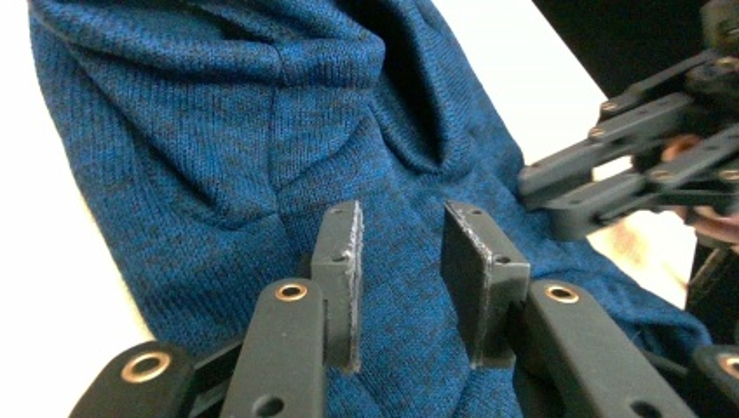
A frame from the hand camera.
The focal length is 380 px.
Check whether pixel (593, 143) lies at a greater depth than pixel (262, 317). Yes.
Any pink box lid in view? No.
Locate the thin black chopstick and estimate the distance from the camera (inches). I can't find the thin black chopstick in this picture.
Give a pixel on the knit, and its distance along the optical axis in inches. (218, 131), 3.8 inches
